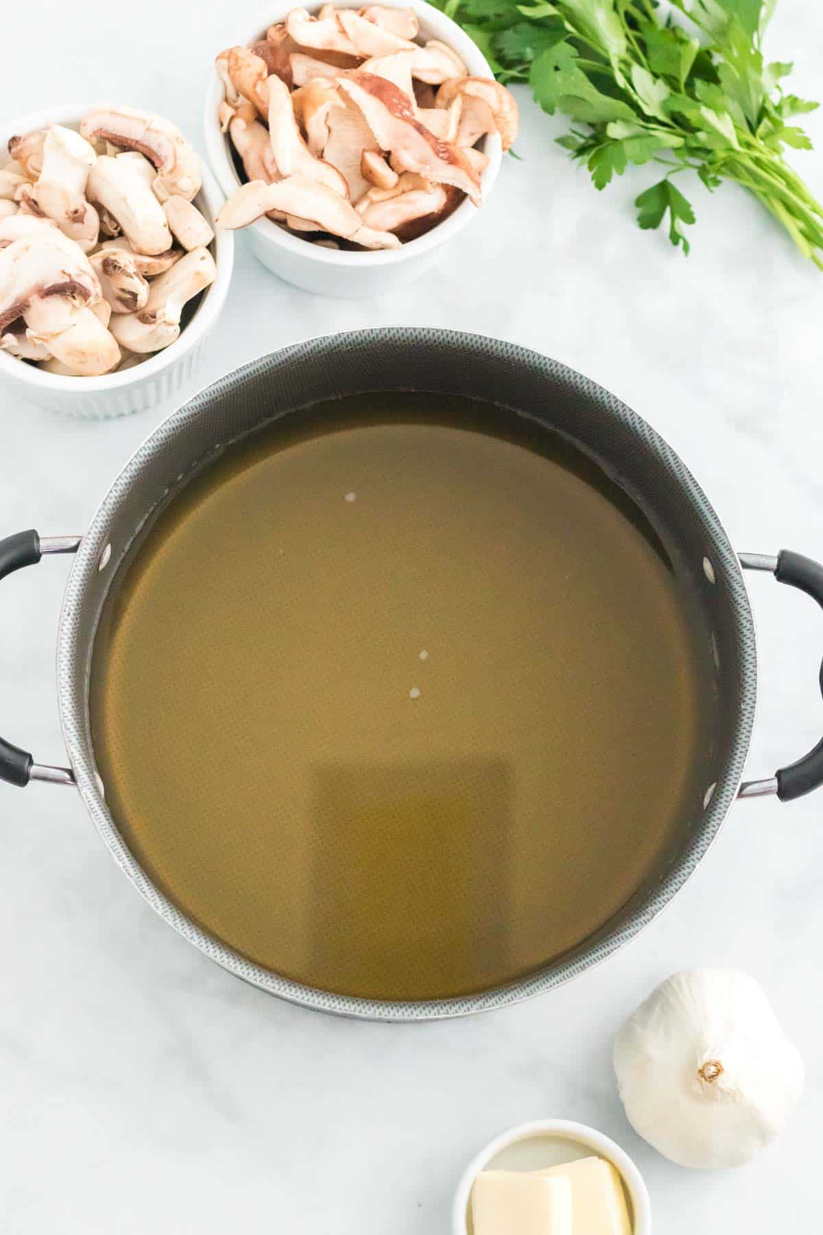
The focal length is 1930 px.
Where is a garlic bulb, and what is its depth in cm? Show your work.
Location: (706, 1068)
Edge pixels: (691, 969), (723, 1165)
Apparent size = sqrt((723 - 691)^2 + (1165 - 969)^2) = 199 px
Physical size ≈ 7.3 cm
Distance = focal length * physical size / apparent size = 1930 * 7.3 / 199 = 70.8 cm
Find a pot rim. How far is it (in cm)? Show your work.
Location: (555, 969)
Edge pixels: (72, 568), (728, 810)
Apparent size = sqrt((728 - 72)^2 + (810 - 568)^2) = 699 px
Physical size ≈ 24.4 cm
Distance = focal length * physical size / apparent size = 1930 * 24.4 / 699 = 67.4 cm
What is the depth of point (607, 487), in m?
0.754
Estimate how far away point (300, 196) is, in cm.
69.5
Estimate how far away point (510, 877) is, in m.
0.726
